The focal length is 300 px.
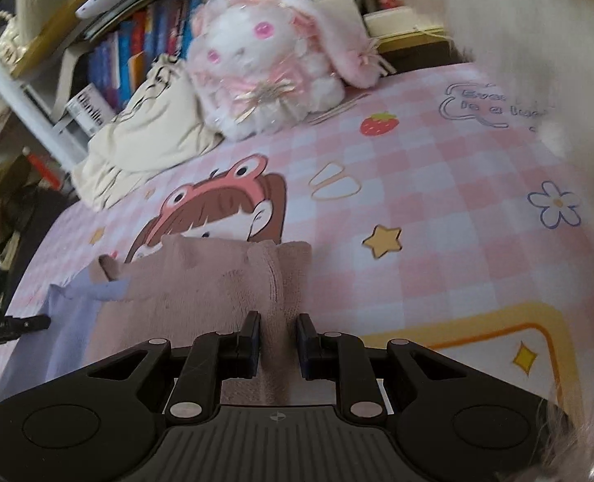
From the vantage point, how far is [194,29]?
272mm

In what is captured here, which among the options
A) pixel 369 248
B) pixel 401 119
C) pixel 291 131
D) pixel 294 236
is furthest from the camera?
pixel 291 131

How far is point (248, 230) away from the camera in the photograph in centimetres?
24.9

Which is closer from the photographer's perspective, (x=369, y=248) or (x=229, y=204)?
(x=369, y=248)

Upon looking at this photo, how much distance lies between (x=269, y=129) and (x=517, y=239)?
0.901ft

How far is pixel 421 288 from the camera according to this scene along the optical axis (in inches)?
6.26

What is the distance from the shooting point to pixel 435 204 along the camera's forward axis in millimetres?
190

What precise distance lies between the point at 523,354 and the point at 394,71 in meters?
0.33

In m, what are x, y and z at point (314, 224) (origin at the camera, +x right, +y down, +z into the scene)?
(0.012, -0.012, 0.224)

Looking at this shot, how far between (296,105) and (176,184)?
179mm

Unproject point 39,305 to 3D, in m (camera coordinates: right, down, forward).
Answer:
(-0.410, 0.103, 0.357)

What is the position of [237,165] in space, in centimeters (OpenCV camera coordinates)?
(-6.4, -8.2, 32.6)

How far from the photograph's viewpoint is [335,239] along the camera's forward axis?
20.6 centimetres

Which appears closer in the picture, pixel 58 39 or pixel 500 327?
pixel 500 327

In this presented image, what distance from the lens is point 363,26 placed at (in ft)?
1.04

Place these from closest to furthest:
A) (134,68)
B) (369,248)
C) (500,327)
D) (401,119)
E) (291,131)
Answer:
(500,327), (369,248), (401,119), (291,131), (134,68)

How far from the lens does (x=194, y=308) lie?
0.18m

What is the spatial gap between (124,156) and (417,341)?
48.1cm

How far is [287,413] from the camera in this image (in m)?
0.06

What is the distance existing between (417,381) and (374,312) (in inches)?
3.89

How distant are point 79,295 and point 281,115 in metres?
0.30

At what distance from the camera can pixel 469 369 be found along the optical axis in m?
0.07
